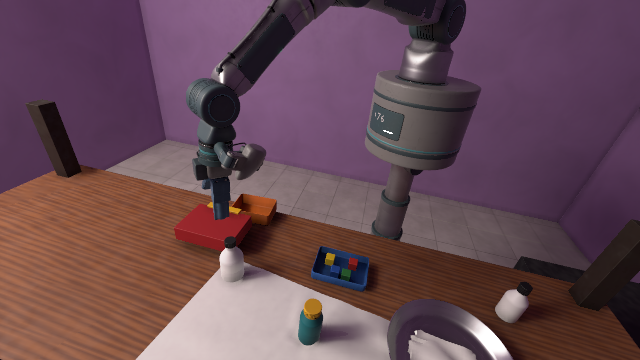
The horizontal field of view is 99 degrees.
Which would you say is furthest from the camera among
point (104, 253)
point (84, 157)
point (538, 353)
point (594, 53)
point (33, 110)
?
point (84, 157)

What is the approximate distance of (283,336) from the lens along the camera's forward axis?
692 mm

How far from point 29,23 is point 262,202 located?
212.9cm

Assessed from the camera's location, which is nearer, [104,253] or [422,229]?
[104,253]

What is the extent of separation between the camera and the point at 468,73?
7.237 feet

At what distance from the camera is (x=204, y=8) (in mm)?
2440

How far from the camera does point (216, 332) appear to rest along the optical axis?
68.6 centimetres

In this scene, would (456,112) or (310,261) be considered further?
(310,261)

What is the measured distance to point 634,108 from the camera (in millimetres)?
2063

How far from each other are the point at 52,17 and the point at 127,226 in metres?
2.011

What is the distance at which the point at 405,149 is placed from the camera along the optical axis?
0.902 m

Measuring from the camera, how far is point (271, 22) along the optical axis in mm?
487

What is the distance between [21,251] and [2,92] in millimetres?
1649

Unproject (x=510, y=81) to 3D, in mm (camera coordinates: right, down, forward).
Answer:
(1491, -771, 2165)

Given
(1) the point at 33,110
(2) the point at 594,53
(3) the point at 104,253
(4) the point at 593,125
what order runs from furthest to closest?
(4) the point at 593,125
(2) the point at 594,53
(1) the point at 33,110
(3) the point at 104,253

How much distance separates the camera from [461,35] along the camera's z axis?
2.097 meters

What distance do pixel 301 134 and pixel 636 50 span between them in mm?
2569

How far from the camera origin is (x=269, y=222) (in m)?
1.041

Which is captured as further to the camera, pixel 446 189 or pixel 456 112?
pixel 446 189

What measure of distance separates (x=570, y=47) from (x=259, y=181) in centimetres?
266.2

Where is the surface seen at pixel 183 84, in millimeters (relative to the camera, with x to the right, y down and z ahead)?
(-1405, -983, 2848)

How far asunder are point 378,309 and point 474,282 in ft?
1.198

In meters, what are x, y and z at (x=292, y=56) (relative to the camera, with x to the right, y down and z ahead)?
(-0.245, -1.098, 2.461)
